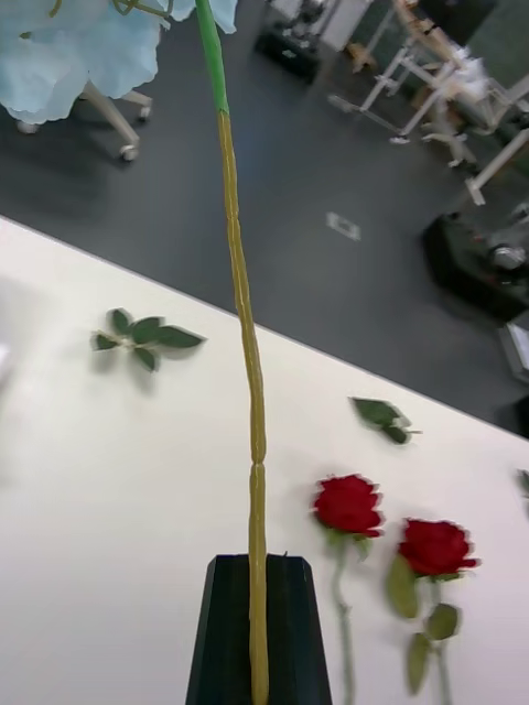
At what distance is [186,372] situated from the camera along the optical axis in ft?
1.821

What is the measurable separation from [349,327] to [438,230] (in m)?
1.337

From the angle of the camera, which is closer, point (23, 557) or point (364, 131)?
point (23, 557)

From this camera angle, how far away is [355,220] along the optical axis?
107.68 inches

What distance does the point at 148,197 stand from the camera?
1.935 meters

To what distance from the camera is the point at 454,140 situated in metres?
4.629

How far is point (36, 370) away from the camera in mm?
463

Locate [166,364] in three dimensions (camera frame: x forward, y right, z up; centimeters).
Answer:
(54.8, -12.0, -1.4)

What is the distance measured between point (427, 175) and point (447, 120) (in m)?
1.355

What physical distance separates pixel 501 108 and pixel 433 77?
84.2 centimetres

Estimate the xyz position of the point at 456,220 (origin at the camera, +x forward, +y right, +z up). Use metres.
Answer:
(3.021, 1.369, 0.930)

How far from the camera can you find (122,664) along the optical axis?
35.7 cm

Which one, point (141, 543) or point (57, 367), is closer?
point (141, 543)

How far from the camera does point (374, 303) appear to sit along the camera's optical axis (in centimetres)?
230.0

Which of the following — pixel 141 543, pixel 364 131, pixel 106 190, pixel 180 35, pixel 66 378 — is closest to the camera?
pixel 141 543

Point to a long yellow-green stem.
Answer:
(247, 365)

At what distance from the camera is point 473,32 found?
354.0 cm

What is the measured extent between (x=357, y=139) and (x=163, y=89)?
5.757 ft
